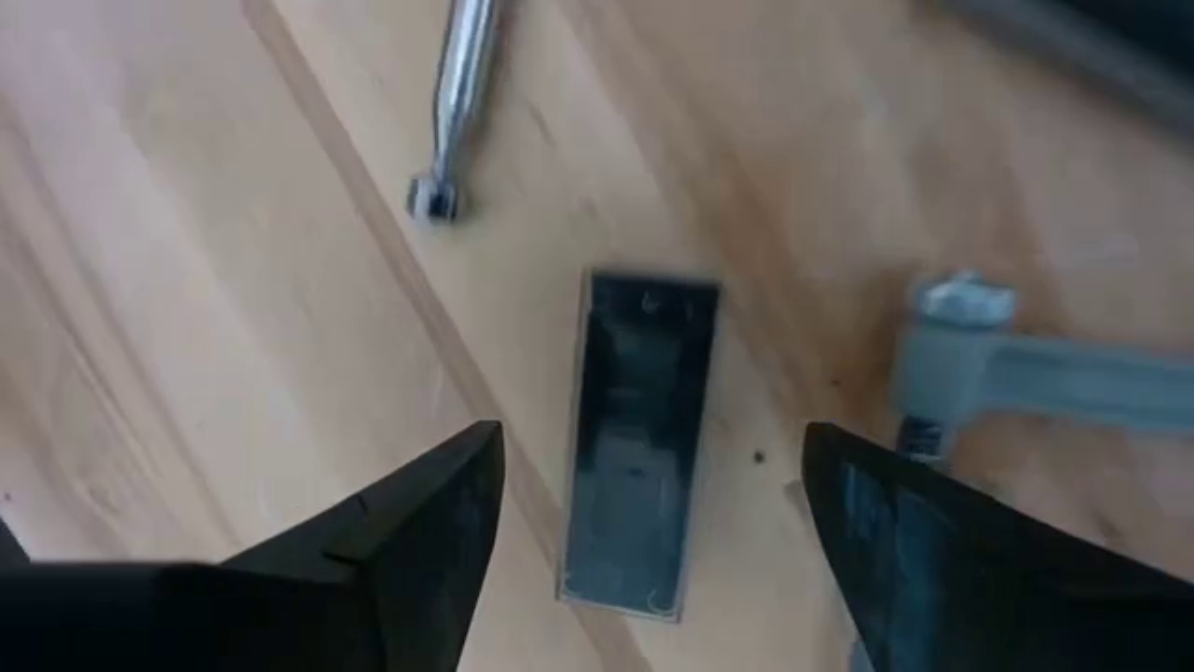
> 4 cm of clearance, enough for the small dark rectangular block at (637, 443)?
yes
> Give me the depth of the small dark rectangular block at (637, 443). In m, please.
0.111 m
